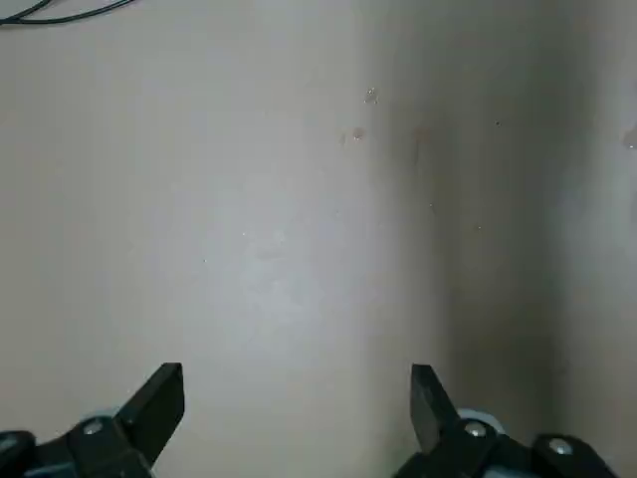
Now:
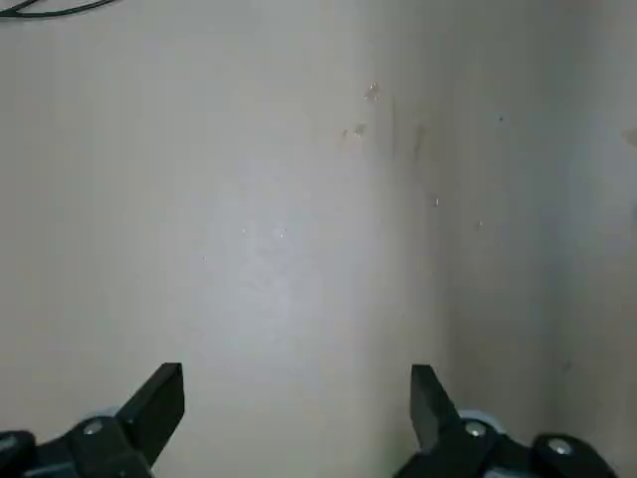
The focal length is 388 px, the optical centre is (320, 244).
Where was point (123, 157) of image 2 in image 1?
[124, 161]
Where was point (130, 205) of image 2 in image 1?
[131, 208]
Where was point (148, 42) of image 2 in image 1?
[149, 47]
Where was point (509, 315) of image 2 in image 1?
[507, 317]
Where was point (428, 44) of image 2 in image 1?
[426, 49]
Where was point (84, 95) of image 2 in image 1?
[85, 99]
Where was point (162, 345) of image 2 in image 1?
[163, 347]
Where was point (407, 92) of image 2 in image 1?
[406, 96]
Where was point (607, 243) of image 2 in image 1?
[605, 246]
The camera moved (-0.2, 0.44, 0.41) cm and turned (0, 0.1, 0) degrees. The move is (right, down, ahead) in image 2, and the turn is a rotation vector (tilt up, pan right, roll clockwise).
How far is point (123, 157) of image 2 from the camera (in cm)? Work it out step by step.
Same point in image 1: (124, 161)
Lens distortion: small
Without the rotation = (124, 161) rotated by (0, -0.1, 0) degrees = (123, 161)
Shift in y = 161 − 157 = 4 px, too small to triangulate
Depth ≈ 56.3 cm
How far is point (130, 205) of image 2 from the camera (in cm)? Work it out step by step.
Same point in image 1: (131, 208)
Lens distortion: small
Without the rotation = (131, 208) rotated by (0, -0.1, 0) degrees = (130, 208)
Shift in y = 208 − 205 = 3 px, too small to triangulate
Depth ≈ 57.9 cm
